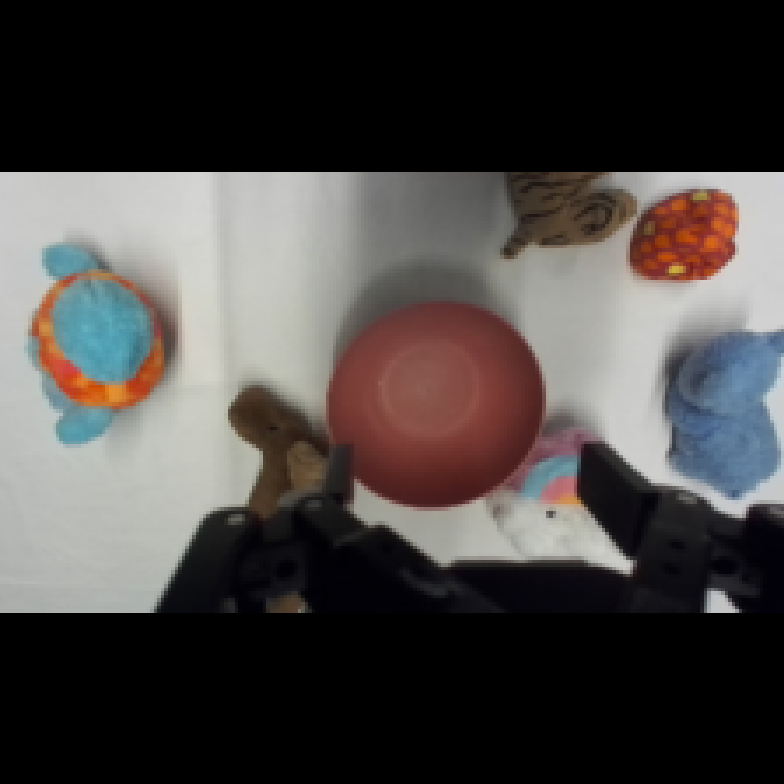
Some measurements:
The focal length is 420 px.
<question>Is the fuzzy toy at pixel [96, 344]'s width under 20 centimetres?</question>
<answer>Yes</answer>
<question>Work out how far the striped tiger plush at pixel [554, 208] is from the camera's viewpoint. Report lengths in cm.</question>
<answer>Roughly 30.2 centimetres.</answer>
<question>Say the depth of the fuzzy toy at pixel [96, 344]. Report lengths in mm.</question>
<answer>Around 321 millimetres.</answer>
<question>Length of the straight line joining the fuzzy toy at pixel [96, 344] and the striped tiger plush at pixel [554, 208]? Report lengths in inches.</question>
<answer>About 13.9 inches.</answer>
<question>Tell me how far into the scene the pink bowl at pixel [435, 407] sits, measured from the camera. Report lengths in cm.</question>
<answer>Maybe 39.3 centimetres.</answer>
